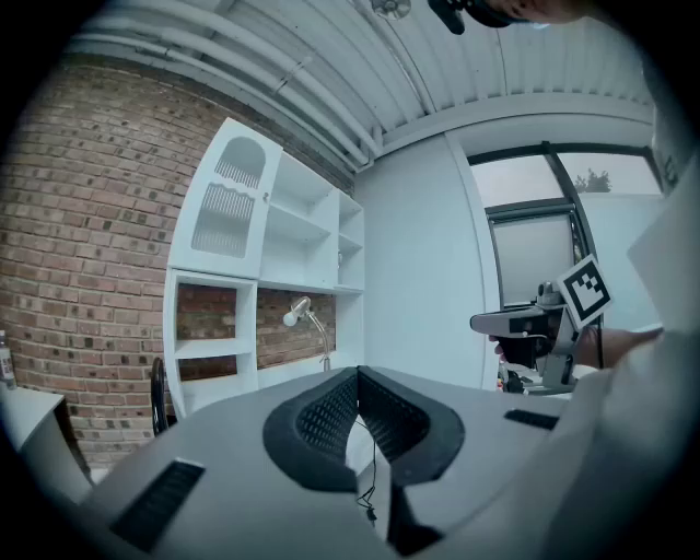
Find the distance between the lamp at pixel (300, 313) and the point at (488, 245). Answer in mm. A rough figure will do. 1160mm
Estimate how far from the lens the lamp at pixel (300, 313) is. Answer in mm. A rough figure will do. 550mm
Distance of the point at (488, 245) from the lens (mm)? A rough figure will do. 878mm
Taking depth into account, what's the distance between the point at (345, 203) and the point at (397, 331) (mm)? A rough figure will do. 990mm
Estimate depth: the point at (345, 203). Answer in mm. A rough figure will do. 1087mm
Do you think the point at (465, 211) or the point at (392, 160) is closer to the camera? the point at (465, 211)
Between the point at (404, 146) and the point at (257, 254), what's closest to the camera? the point at (257, 254)
What's the spatial distance between the point at (257, 254) and the point at (465, 211) (mm)? A rough figure will do. 1280mm
